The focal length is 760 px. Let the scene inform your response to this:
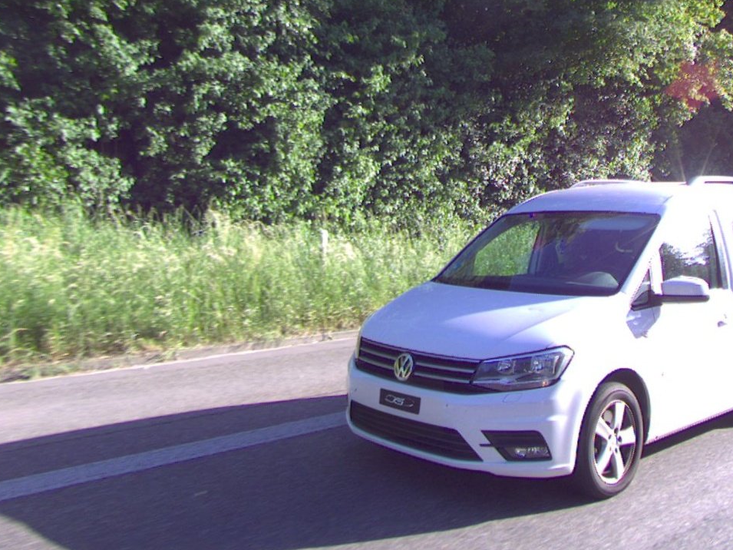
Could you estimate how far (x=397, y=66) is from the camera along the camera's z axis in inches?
590

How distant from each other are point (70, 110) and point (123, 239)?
2.05 metres

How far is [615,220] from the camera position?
5273 millimetres

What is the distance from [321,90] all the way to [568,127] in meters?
7.39

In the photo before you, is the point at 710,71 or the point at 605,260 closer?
the point at 605,260

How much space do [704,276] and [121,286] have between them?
655 centimetres

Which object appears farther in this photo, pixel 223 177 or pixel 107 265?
pixel 223 177

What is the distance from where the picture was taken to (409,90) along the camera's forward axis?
50.1 feet

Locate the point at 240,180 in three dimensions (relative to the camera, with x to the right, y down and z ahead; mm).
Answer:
(-2160, -1564, 12970)

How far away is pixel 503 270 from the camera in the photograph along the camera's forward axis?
5.77 metres

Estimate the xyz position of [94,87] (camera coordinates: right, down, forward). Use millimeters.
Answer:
(-4108, -2730, 11337)

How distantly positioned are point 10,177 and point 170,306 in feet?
14.6

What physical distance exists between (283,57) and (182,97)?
6.99ft

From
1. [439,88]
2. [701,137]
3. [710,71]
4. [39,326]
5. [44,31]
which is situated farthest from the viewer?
[701,137]

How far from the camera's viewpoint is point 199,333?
858 centimetres

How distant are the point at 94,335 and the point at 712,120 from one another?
854 inches

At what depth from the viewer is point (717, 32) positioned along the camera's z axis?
21328 mm

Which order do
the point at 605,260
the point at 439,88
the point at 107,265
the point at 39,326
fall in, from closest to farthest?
1. the point at 605,260
2. the point at 39,326
3. the point at 107,265
4. the point at 439,88

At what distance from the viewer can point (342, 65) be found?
15239mm

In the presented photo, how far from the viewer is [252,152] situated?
13.3 m

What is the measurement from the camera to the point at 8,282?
7632 mm

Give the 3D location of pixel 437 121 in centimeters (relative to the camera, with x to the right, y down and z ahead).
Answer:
(154, -321, 1643)

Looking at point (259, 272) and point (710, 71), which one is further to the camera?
point (710, 71)
